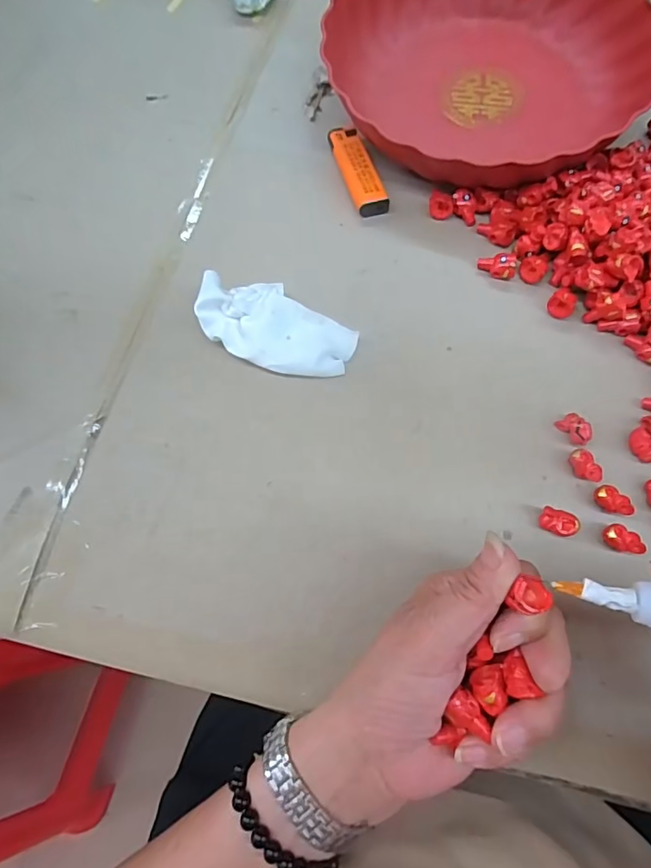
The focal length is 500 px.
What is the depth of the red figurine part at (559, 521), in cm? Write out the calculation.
Edges: (538, 515), (579, 530)
Real size ≈ 2.5 cm
Size in the image = √((579 − 538)² + (530 − 515)²) = 44 px
Depth = focal length × real size / size in the image = 500 × 2.5 / 44 = 28.4 cm
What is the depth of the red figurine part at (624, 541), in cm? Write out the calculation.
Edges: (602, 529), (645, 553)
Real size ≈ 2.7 cm
Size in the image = √((645 − 602)² + (553 − 529)²) = 49 px
Depth = focal length × real size / size in the image = 500 × 2.7 / 49 = 27.6 cm
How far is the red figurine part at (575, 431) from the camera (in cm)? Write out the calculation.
Edges: (564, 416), (588, 442)
Real size ≈ 2.2 cm
Size in the image = √((588 − 564)² + (442 − 416)²) = 35 px
Depth = focal length × real size / size in the image = 500 × 2.2 / 35 = 31.4 cm
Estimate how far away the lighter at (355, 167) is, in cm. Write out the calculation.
Edges: (339, 128), (377, 216)
Real size ≈ 7.1 cm
Size in the image = √((377 − 339)² + (216 − 128)²) = 96 px
Depth = focal length × real size / size in the image = 500 × 7.1 / 96 = 37.0 cm
